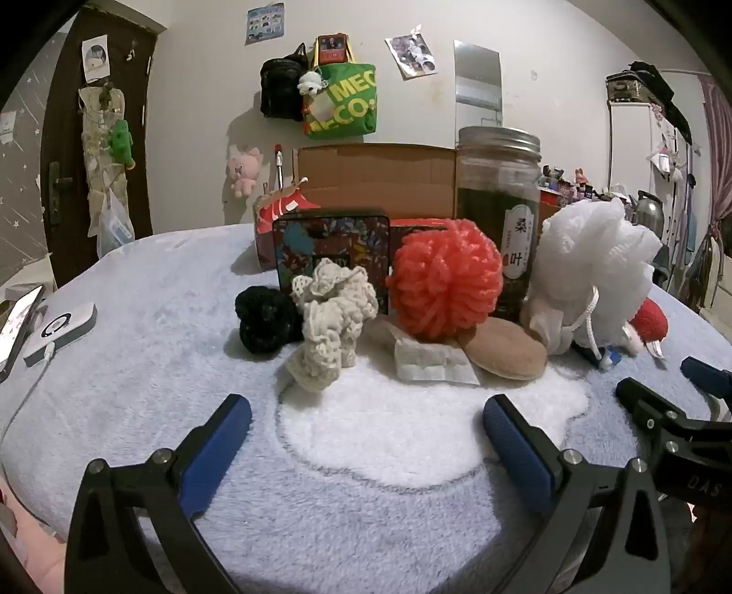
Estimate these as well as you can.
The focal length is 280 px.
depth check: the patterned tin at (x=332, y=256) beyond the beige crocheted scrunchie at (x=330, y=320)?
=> yes
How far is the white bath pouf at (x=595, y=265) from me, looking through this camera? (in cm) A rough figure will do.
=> 11 cm
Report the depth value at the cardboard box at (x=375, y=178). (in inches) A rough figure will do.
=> 18 in
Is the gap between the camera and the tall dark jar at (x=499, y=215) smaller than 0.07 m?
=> no
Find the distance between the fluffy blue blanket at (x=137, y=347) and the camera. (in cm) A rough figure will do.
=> 14 cm
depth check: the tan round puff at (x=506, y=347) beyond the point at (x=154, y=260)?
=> no
